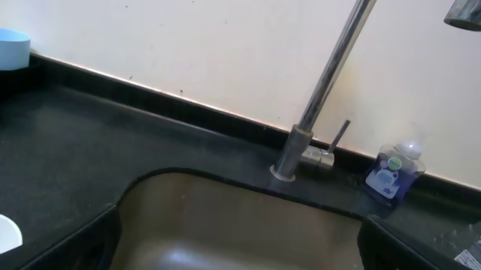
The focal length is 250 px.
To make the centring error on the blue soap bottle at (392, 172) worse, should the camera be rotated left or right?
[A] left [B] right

[A]

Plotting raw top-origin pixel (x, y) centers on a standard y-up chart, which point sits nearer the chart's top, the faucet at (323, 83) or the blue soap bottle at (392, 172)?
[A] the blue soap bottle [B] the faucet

[A]

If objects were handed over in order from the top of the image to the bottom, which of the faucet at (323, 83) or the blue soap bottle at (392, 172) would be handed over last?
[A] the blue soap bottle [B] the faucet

[A]

